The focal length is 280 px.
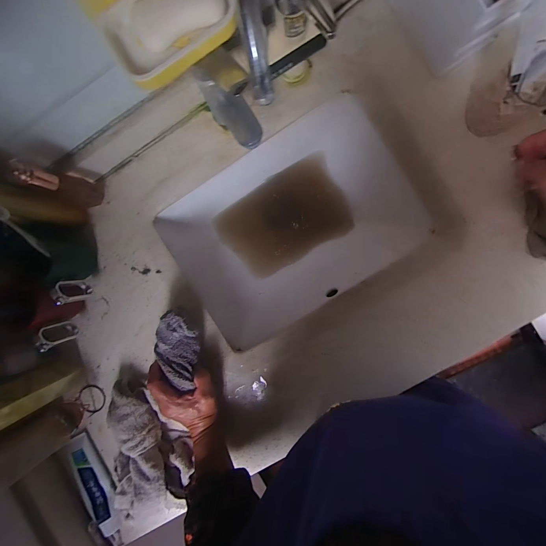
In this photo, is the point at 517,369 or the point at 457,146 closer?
the point at 457,146

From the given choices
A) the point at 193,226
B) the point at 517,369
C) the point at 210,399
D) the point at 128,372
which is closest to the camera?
the point at 210,399

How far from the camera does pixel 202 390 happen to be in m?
0.43

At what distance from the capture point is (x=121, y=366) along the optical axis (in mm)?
490

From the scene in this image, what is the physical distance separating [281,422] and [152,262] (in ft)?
1.15

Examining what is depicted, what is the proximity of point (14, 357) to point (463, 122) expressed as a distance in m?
0.76

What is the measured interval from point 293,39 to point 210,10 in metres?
0.14

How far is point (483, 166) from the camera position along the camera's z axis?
441 millimetres

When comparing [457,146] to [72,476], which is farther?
[72,476]

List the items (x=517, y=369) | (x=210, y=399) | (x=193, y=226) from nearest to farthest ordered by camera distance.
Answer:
(x=210, y=399), (x=193, y=226), (x=517, y=369)

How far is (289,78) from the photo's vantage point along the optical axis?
1.502 ft

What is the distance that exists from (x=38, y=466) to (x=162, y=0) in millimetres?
658

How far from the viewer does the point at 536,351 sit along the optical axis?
1092mm

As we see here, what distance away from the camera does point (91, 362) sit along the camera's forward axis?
0.49 m

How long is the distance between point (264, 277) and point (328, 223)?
0.18 metres

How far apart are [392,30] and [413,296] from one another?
0.42m

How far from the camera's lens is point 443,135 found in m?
0.45

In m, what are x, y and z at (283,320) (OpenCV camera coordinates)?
(0.020, 0.095, 0.563)

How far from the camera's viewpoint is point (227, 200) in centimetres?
61.8

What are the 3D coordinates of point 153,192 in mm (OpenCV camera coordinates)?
(-204, -138, 484)

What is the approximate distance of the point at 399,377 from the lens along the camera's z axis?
458mm

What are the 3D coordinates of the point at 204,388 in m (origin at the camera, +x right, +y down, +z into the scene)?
(-0.104, 0.176, 0.434)
